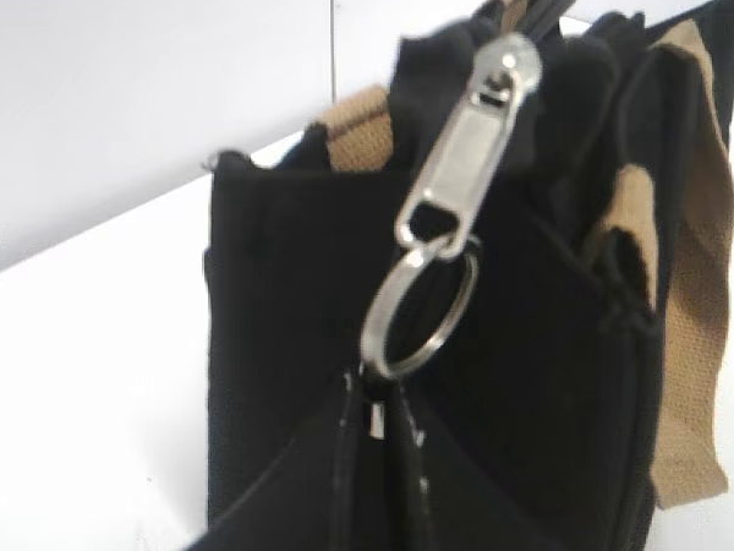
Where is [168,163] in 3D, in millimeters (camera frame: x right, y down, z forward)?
(-157, -88, 473)

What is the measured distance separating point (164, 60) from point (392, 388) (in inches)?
15.49

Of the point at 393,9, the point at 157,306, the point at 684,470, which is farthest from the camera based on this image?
the point at 393,9

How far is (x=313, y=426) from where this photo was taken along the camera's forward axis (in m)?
0.096

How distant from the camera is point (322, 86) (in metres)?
0.565

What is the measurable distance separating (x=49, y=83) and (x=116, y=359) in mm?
182

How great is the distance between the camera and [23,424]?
300mm

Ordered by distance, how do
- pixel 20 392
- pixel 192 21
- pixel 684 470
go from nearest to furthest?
pixel 684 470
pixel 20 392
pixel 192 21

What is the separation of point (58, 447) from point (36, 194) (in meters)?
0.190

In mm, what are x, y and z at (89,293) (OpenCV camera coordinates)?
(-170, 11, 370)

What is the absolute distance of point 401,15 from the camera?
608 mm

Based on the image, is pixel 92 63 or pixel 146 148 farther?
pixel 146 148

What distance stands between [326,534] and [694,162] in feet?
0.744

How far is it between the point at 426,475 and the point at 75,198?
1.352 ft

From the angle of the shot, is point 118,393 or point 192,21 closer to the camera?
point 118,393

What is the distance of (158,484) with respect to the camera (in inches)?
10.99

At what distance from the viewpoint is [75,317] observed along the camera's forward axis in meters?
0.354

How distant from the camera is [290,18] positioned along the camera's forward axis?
19.67 inches

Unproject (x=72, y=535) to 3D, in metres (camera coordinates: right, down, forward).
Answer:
(-0.125, 0.111, 0.261)

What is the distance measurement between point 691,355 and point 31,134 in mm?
391

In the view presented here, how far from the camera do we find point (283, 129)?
552 mm

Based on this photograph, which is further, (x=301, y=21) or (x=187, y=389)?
(x=301, y=21)

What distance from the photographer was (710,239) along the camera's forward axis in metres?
0.248
